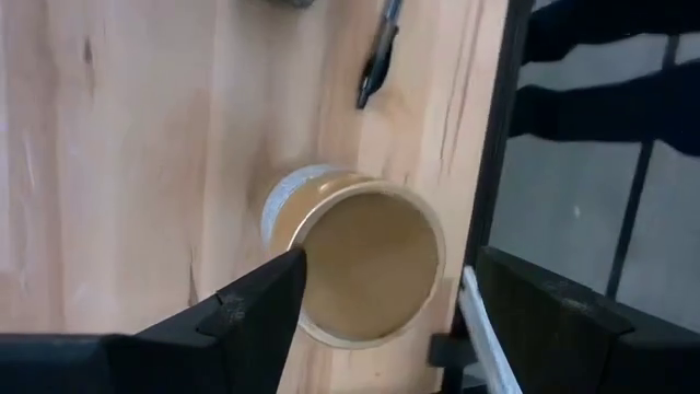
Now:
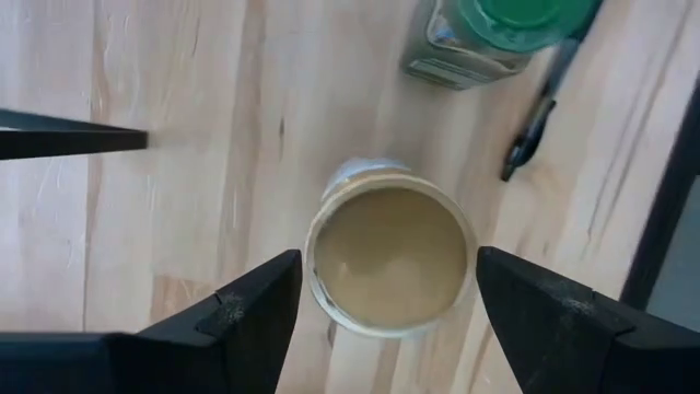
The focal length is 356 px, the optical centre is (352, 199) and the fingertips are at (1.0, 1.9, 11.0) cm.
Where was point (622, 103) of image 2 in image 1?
[454, 35]
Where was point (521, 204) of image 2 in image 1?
[379, 134]
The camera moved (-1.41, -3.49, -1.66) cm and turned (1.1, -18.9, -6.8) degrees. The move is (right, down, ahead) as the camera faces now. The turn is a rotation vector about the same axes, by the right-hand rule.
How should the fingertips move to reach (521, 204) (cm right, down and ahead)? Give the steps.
Same point in image 1: (379, 134)
Lens distortion: small
Corrected for the turn = (379, 134) rotated by (-1.1, 18.9, 6.8) degrees = (512, 147)
Shift in y = 147 − 204 = -57 px
Pixels from centre = 147 − 199 = -52 px
Depth = (focal length × move down − pixels from centre × move ahead) / shift = (356 × (-3.49) − (-52) × (-1.66)) / (-57) = (-1242.44 − 86.32) / (-57) = -1328.76 / (-57) = 23.3 cm
Right of the camera = (x − centre x) × depth / focal length = (521 − 352) × 23.3 / 356 = 11.1 cm
Down from the camera = (y − centre y) × depth / focal length = (204 − 199) × 23.3 / 356 = 0.3 cm
Offset = (right, down, depth) − fingertips = (11.1, 0.3, 23.3) − (1.0, 1.9, 11.0) = (10.1, -1.6, 12.3) cm
Would the fingertips close on that exact spot? no
